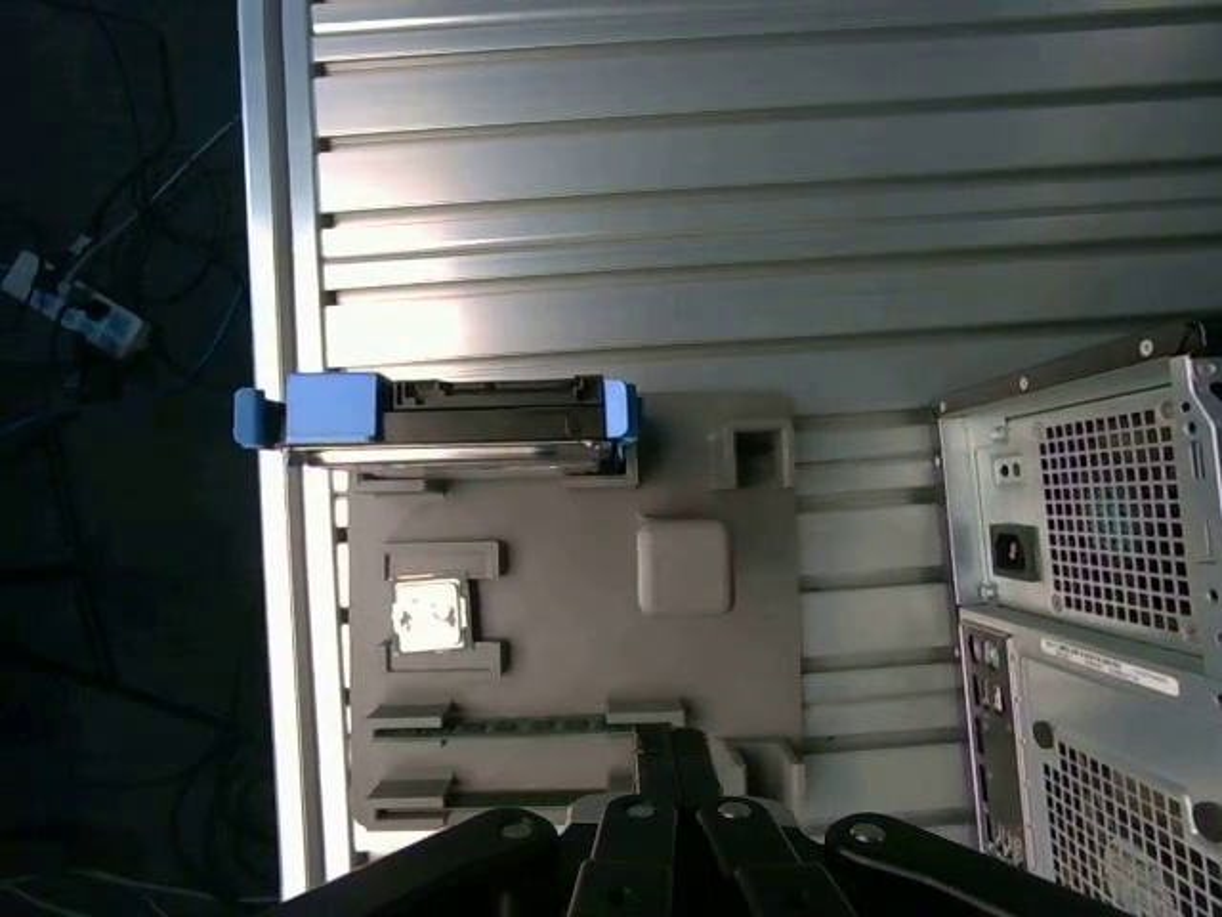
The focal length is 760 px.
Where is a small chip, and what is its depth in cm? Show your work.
Position in the image: (432, 616)
Edges: (392, 616), (466, 616)
Apparent span = 466 − 392 = 74 px
Actual span ≈ 3.5 cm
Depth = focal length × actual span ÷ apparent span = 760 × 3.5 ÷ 74 = 35.9 cm
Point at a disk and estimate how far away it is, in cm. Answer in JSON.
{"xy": [443, 417], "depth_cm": 22.2}
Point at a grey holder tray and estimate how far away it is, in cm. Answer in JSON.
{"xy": [575, 652], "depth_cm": 36.6}
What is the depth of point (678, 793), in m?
0.124
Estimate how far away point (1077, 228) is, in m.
0.381
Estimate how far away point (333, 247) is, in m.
0.381
